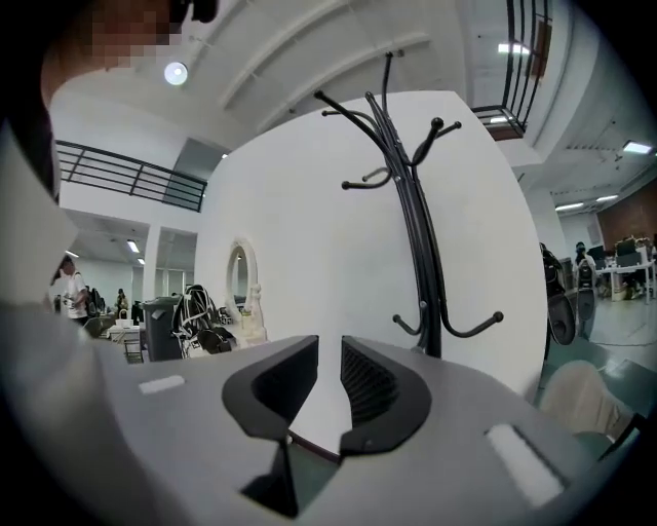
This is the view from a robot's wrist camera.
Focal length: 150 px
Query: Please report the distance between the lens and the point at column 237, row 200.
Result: 58.1 inches.
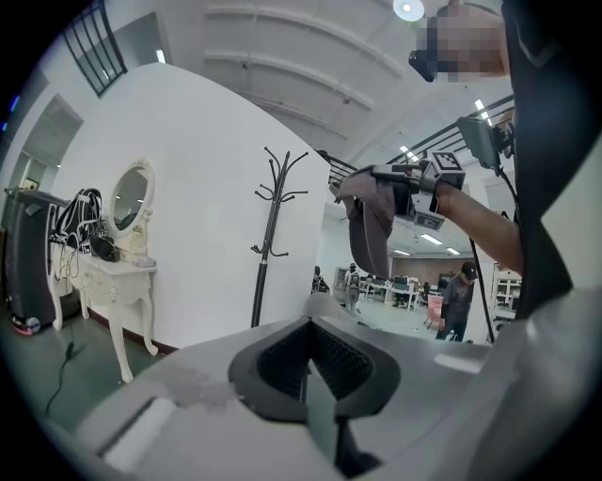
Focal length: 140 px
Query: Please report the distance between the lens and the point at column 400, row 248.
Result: 226.4 inches.
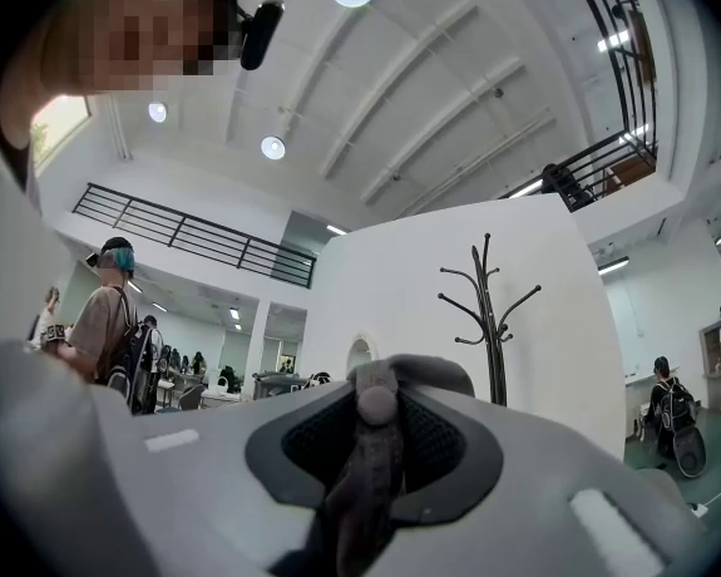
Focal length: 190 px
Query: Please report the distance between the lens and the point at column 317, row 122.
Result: 147.0 inches.
